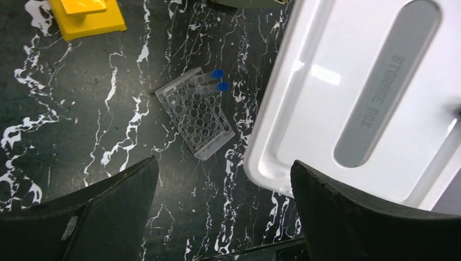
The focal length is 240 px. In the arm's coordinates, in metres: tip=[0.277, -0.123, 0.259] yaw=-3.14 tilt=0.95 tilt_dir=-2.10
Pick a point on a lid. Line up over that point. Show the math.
Lid: at (360, 106)
Spot straight below the gripper: (128, 131)
Gap right in the image ≈ 0.166 m
Gap up in the image ≈ 0.037 m
Image right, in the arm's axes = (cos(yaw), sin(yaw)) = (cos(-3.14), sin(-3.14)) = (-1.000, -0.002)
Image up, in the arm's axes = (-sin(yaw), cos(yaw)) = (0.002, -1.000)
Move = gap right × image right + gap up × image up = 0.166 × (-1.000, -0.002) + 0.037 × (0.002, -1.000) = (-0.166, -0.037) m
New position = tip + move = (0.277, -0.123) + (-0.166, -0.037) = (0.111, -0.160) m
Length of the move = √((-0.166)² + (-0.037)²) = 0.170 m
Lined up to begin with (within 0.02 m)? 0.170 ≥ 0.02, so no
